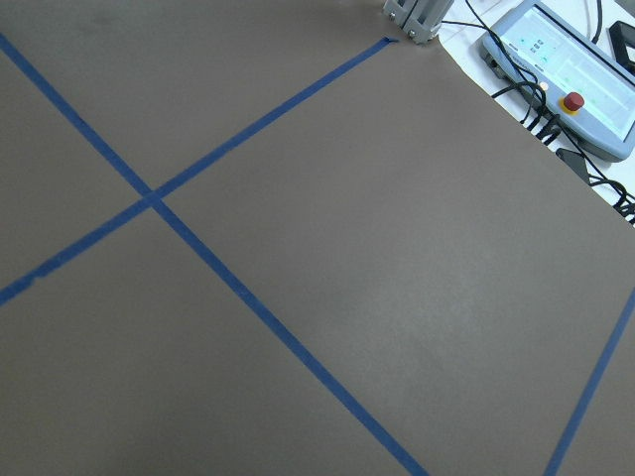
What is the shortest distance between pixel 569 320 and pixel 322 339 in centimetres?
25.9

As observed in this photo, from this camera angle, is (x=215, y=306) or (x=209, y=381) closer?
(x=209, y=381)

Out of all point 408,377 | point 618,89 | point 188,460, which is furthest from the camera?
point 618,89

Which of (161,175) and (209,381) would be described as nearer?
(209,381)

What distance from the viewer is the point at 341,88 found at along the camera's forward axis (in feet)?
1.625

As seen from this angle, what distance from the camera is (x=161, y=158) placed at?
0.397 m

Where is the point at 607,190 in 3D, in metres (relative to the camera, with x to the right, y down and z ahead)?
(0.447, -0.070, 0.707)

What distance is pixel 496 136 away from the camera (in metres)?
0.536

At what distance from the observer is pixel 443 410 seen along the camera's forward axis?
1.239ft

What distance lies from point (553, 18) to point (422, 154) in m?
0.552

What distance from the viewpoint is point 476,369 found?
403mm

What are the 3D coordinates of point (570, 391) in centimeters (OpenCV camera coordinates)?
(23.1, 14.3, 42.1)

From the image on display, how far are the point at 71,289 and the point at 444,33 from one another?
2.273ft

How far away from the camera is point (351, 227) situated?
42.5 cm

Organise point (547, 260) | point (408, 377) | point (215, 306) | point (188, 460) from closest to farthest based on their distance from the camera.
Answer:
1. point (188, 460)
2. point (215, 306)
3. point (408, 377)
4. point (547, 260)

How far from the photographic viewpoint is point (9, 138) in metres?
0.365

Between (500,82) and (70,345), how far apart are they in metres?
0.711

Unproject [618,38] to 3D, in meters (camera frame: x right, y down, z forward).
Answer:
(0.593, -0.393, 0.902)

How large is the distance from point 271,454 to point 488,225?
1.007 feet

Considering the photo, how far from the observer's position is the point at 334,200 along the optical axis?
433mm

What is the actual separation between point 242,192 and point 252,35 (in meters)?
0.194

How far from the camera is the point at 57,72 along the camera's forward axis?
402mm

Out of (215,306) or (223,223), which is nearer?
(215,306)
